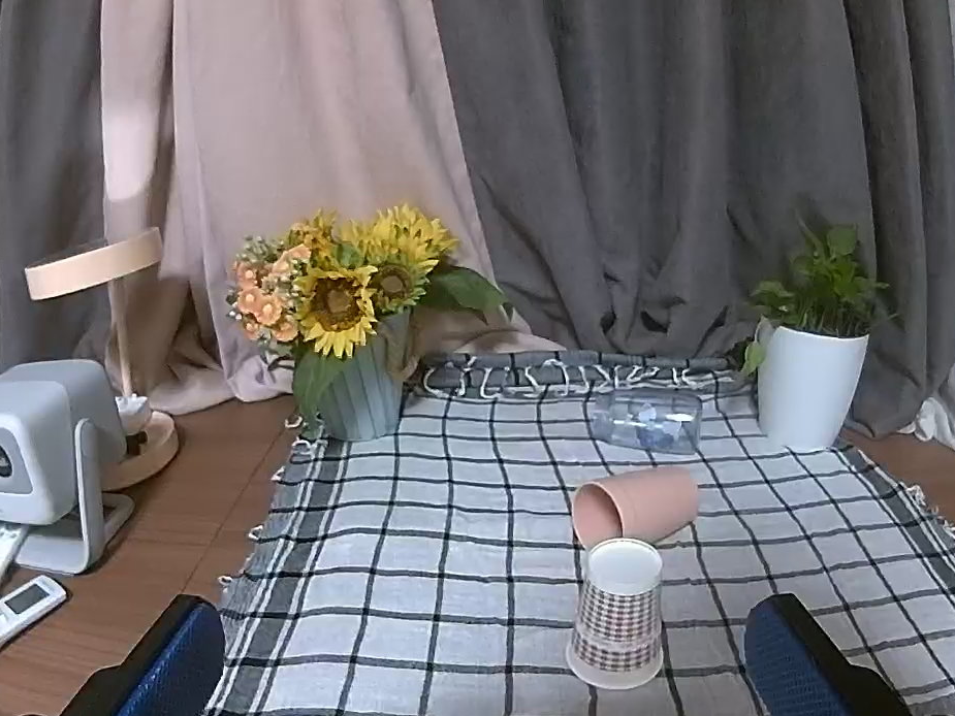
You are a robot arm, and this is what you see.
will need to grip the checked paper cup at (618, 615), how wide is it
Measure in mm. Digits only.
59

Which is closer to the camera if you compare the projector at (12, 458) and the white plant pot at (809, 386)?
projector

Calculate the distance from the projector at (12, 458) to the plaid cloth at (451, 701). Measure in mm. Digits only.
435

